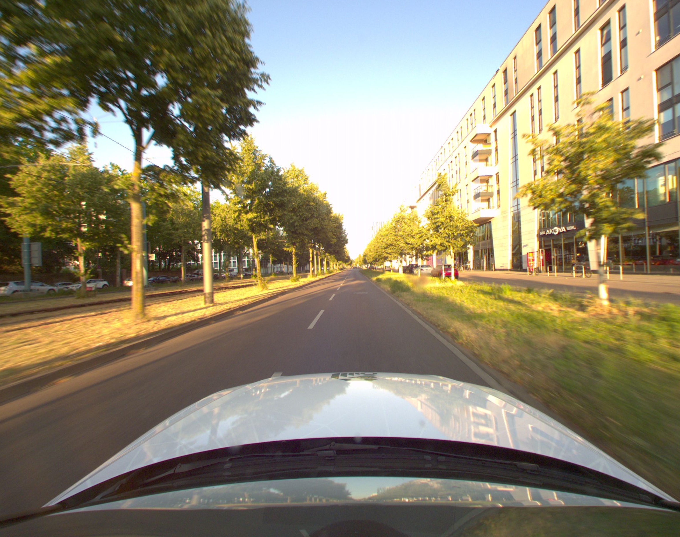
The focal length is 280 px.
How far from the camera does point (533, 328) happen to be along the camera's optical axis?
5.38 metres

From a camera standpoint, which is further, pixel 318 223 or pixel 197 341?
pixel 318 223

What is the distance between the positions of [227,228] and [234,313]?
30814 mm

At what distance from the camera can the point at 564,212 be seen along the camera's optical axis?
7635 mm

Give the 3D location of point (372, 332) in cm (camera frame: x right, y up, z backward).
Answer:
(77, -146, -653)

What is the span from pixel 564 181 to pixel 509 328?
4.81 m

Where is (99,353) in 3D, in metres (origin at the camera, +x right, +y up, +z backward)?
(-4.08, -1.42, -4.98)

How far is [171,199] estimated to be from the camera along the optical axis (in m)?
8.19

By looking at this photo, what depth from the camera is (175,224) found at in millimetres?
41145

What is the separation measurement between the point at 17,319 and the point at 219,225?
2757 centimetres

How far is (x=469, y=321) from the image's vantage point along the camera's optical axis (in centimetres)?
649

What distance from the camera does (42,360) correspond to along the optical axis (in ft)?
15.1

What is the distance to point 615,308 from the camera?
6638mm

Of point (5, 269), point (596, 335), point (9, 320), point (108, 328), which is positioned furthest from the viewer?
point (5, 269)

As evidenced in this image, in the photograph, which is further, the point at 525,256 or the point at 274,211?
the point at 525,256

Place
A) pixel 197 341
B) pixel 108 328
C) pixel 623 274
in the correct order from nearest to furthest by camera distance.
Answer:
pixel 197 341, pixel 108 328, pixel 623 274

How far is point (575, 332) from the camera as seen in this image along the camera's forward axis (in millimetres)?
4886

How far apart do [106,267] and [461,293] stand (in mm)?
66242

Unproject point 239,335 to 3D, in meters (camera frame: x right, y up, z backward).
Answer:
(-2.31, -1.54, -6.65)

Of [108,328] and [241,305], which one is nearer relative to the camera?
[108,328]

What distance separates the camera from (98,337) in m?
6.23

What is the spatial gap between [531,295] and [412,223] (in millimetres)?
17546

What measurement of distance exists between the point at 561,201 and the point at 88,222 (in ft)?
77.3
